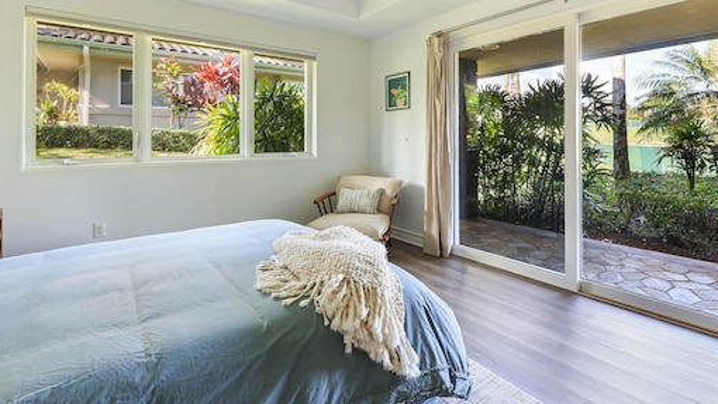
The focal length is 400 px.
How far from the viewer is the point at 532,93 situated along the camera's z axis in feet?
10.8

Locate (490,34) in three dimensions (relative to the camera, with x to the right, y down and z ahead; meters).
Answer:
(1.19, -1.51, 3.47)

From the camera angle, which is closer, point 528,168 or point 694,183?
point 694,183

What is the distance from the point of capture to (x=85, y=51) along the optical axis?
3433mm

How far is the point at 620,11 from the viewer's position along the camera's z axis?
2594 millimetres

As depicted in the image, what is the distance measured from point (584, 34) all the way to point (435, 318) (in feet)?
8.36

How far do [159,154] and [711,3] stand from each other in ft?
14.2

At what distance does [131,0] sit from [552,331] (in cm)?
405

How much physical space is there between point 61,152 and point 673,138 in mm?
4570

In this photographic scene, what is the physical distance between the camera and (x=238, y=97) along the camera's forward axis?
165 inches

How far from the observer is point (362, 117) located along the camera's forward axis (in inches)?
191

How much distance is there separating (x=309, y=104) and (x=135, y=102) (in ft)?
5.57

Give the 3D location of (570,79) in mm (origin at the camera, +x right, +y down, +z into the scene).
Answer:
(1623, -937, 2917)

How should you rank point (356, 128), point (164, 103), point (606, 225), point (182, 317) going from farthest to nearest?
1. point (356, 128)
2. point (164, 103)
3. point (606, 225)
4. point (182, 317)

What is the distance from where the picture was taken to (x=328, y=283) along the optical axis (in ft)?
4.60

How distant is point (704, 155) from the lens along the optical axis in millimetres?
2369

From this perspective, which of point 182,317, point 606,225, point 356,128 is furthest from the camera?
point 356,128

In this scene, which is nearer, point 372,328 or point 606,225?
point 372,328

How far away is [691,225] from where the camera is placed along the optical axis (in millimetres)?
2495

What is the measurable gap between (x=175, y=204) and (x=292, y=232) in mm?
2131

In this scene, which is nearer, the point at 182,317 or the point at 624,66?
the point at 182,317

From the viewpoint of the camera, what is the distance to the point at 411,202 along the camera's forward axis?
14.5ft

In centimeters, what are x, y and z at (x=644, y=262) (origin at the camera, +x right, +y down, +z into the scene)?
(207, 44, 279)
